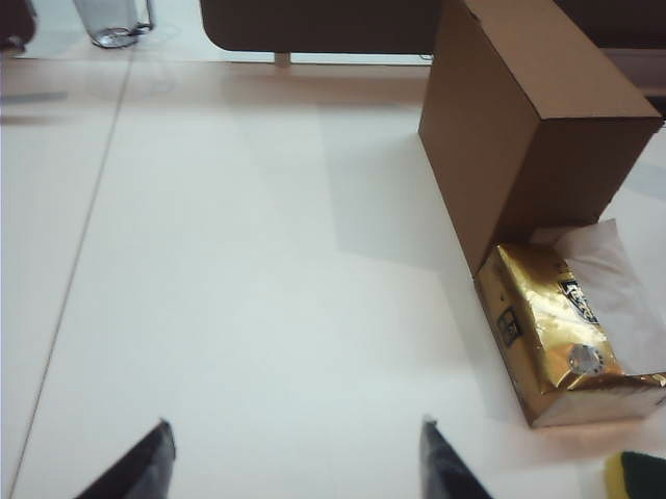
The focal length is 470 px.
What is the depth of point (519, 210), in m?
0.379
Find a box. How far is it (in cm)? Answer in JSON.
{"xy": [535, 129], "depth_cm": 32.3}
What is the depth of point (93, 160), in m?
0.511
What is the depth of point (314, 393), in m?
0.359
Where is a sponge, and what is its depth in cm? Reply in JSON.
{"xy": [635, 475], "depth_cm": 30.7}
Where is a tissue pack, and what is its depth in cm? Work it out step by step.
Location: (569, 378)
Edges: (513, 383), (594, 311)
Apparent size = √((594 - 513)² + (383 - 311)²) = 108 px
True size ≈ 8.0 cm
Depth = focal length · true size / apparent size = 470 · 8.0 / 108 = 34.8 cm
